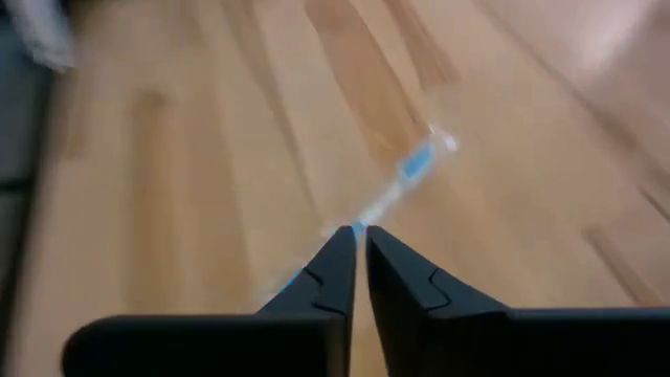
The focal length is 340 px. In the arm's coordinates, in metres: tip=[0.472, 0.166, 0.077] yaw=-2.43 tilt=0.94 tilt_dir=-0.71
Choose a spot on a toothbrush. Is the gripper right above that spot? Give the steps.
Toothbrush: pixel (403, 179)
Spot straight below the gripper: (386, 305)
Error right in the picture ≈ 0.017 m
Error up in the picture ≈ 0.076 m
Picture right, in the arm's axes = (cos(yaw), sin(yaw)) = (cos(-2.43), sin(-2.43)) = (-0.757, -0.653)
Picture up, in the arm's axes = (-sin(yaw), cos(yaw)) = (0.653, -0.757)
Move = error right × picture right + error up × picture up = 0.017 × (-0.757, -0.653) + 0.076 × (0.653, -0.757) = (0.037, -0.069) m
Goal = tip + move = (0.472, 0.166) + (0.037, -0.069) = (0.509, 0.097) m
Length of the move = √(0.037² + (-0.069)²) = 0.078 m
Lined up (within 0.02 m)? 0.078 ≥ 0.02, so no
